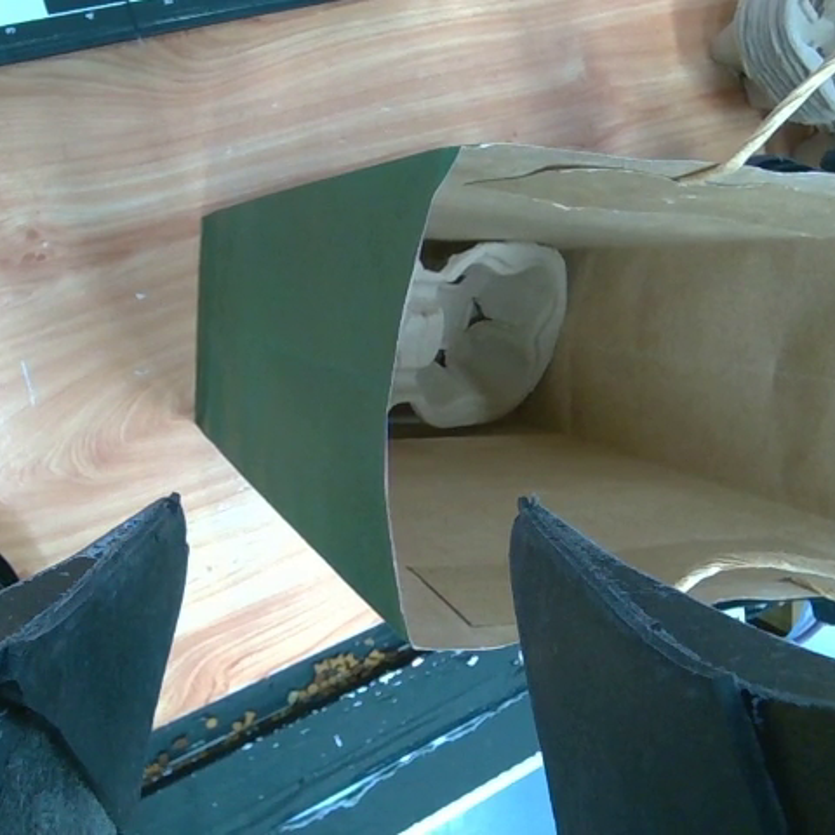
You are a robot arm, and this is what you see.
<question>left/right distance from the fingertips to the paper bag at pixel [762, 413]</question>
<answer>Approximately 6.7 in right.</answer>
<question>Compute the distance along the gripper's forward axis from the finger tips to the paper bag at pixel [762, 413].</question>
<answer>4.7 in.</answer>
